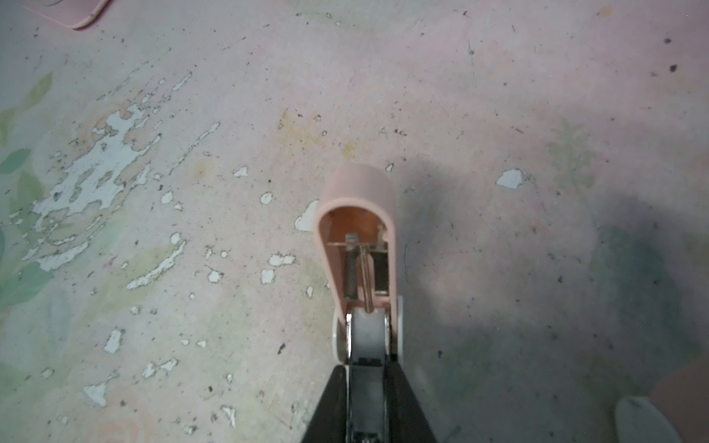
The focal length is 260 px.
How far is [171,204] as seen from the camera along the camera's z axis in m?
0.156

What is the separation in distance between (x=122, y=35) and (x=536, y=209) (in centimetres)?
29.7

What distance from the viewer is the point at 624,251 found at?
10.8 centimetres

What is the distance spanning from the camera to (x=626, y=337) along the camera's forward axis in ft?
0.329

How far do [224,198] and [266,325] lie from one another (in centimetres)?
7.2

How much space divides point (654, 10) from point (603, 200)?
0.107 m

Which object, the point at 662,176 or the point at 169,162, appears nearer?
the point at 662,176

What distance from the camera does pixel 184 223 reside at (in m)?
0.151

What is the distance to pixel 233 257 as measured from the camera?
14.0cm

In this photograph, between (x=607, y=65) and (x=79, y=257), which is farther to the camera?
(x=79, y=257)

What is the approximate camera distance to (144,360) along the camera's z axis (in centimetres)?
13.5

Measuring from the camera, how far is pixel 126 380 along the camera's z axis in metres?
0.134

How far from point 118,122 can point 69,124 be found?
0.039 meters

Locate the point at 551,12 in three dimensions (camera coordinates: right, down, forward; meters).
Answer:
(0.111, -0.110, 0.144)

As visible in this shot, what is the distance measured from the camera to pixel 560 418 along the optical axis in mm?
98

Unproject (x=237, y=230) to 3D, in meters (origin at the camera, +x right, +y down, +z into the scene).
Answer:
(-0.064, 0.005, 0.144)

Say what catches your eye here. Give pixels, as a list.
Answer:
- stapler [359, 186]

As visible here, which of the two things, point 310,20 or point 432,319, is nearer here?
point 432,319
